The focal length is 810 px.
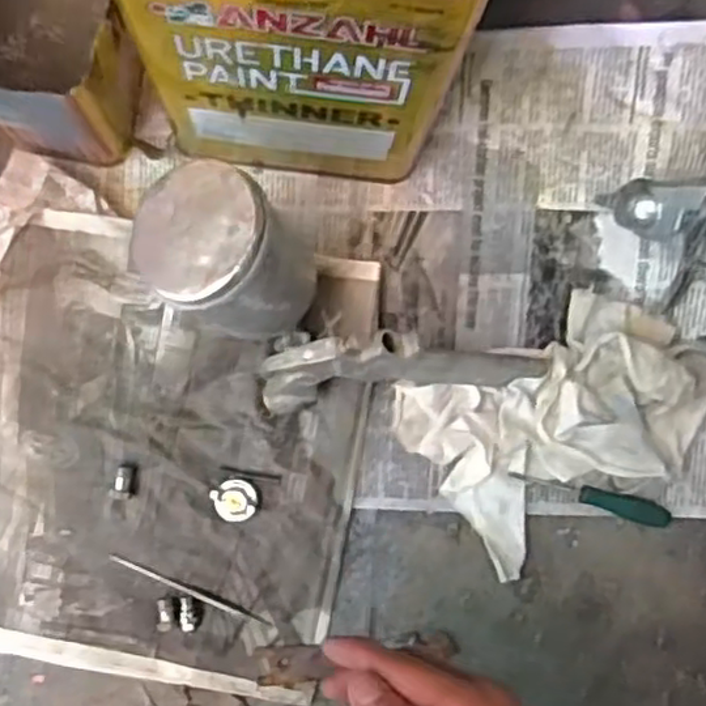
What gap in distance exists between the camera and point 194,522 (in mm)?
573

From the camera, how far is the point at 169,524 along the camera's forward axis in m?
0.571

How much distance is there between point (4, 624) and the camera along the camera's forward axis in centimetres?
54.6

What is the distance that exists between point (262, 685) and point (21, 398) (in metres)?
0.277

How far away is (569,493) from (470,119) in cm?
26.7

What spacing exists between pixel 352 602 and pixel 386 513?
7.0 cm

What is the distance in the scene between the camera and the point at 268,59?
1.402 ft

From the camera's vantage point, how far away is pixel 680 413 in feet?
1.936

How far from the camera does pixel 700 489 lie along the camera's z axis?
607 millimetres

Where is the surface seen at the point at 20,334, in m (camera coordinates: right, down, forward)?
(-0.239, -0.012, 0.559)

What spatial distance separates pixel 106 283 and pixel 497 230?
274mm

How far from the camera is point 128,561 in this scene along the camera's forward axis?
0.566 meters

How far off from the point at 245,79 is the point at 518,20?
0.242 meters

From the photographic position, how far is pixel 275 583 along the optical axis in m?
0.571

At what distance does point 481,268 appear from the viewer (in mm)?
600

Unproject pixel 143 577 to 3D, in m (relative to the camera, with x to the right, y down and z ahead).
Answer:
(-0.157, 0.168, 0.566)

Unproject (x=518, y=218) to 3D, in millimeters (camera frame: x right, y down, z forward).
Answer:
(107, -84, 600)

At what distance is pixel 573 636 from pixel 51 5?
1.800ft
